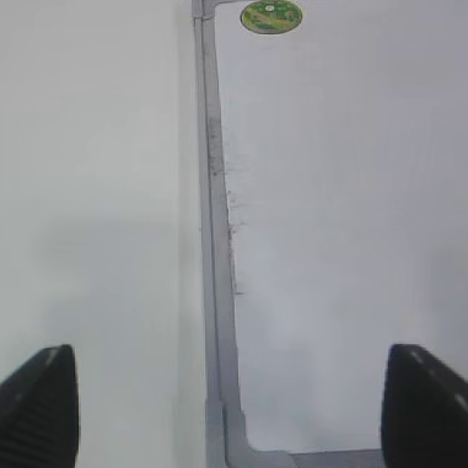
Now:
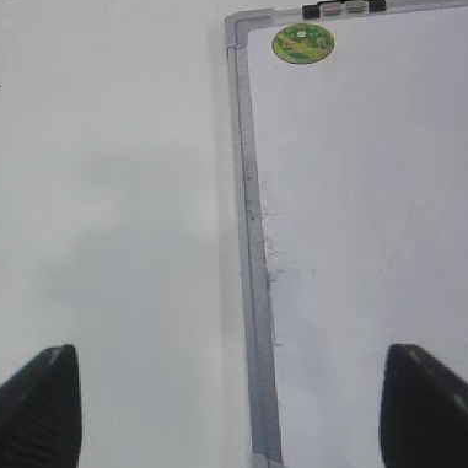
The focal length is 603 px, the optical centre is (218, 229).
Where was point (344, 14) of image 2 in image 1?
out of view
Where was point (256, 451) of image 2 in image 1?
[211, 399]
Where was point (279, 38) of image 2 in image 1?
[247, 11]
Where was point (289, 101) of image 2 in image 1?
[256, 67]
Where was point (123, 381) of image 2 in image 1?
[69, 331]
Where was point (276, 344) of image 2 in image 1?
[237, 293]
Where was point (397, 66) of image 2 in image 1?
[365, 37]
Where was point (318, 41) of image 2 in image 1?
[287, 14]
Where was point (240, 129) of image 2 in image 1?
[205, 92]
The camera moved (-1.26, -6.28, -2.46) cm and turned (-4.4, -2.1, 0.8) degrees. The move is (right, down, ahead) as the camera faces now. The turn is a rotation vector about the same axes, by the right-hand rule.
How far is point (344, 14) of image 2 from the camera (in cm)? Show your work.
Match in image 1: out of view, so can't triangulate
Depth ≈ 55.7 cm
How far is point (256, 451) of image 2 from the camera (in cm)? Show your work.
Match in image 1: (211, 399)
Lens distortion: small
With the camera's turn undone = (211, 399) rotated by (4.4, 2.1, -0.8) degrees = (235, 350)
Shift in y = 350 - 451 = -101 px
Pixels from centre = 350 - 229 = 121 px
Depth = (focal length * move down - pixels from centre * move ahead) / shift = (603 * (-6.28) - 121 * (-2.46)) / (-101) = (-3786.84 - (-297.66)) / (-101) = -3489.18 / (-101) = 34.5 cm
